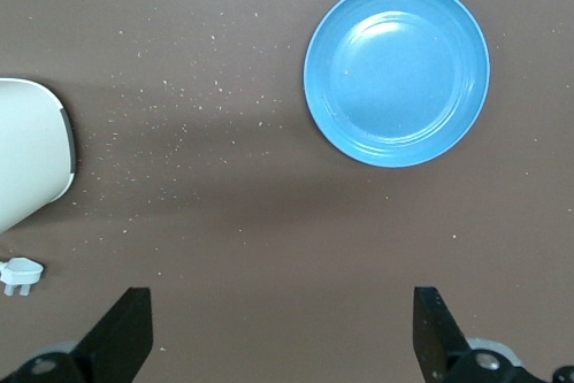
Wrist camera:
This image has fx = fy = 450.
How far does the arm still need to advance before the fingertips are even with the blue plate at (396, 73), in m? Just the number.
0.33
To point the jaws dead-on at the blue plate, how much should they move horizontally and vertically in the tool frame, in m?
right: 0.10 / up: 0.09
